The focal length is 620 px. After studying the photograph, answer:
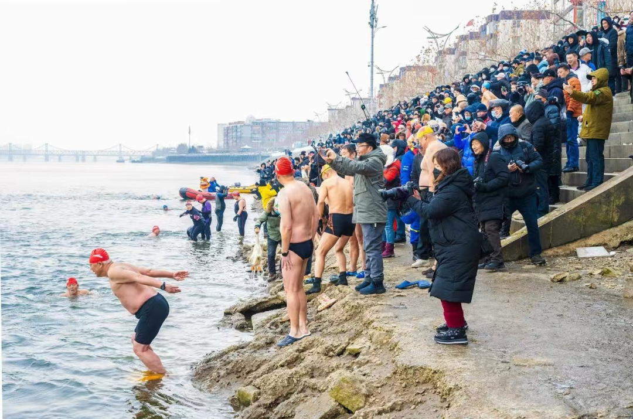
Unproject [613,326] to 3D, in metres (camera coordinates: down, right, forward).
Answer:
(1.14, 2.89, 6.05)

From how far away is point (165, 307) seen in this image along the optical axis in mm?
7832

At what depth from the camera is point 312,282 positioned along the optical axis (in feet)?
33.4

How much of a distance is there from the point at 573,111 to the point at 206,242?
47.5ft

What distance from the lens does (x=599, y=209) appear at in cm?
906

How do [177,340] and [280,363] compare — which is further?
[177,340]

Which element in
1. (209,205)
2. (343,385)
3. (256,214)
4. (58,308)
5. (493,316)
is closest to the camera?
(343,385)

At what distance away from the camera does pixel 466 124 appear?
36.0ft

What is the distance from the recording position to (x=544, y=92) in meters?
9.46

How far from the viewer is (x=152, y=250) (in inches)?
846

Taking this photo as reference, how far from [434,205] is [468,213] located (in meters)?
0.33

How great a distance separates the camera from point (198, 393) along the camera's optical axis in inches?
297

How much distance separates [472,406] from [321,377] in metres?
2.16

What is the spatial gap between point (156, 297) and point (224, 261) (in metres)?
10.3

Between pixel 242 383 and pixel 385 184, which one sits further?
pixel 385 184

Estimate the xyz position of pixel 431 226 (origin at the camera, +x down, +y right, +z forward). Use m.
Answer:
(0.16, 1.07, 5.77)

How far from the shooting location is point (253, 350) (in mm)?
8164

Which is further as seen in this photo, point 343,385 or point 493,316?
point 493,316

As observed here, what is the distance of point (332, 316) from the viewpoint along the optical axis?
26.5 feet

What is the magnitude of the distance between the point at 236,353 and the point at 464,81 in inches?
502

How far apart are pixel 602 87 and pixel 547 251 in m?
2.62

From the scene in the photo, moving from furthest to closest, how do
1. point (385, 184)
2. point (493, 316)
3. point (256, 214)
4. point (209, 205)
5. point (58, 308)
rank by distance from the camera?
point (256, 214) → point (209, 205) → point (58, 308) → point (385, 184) → point (493, 316)

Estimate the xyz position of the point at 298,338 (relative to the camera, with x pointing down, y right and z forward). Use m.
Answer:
(1.58, -0.23, 7.61)
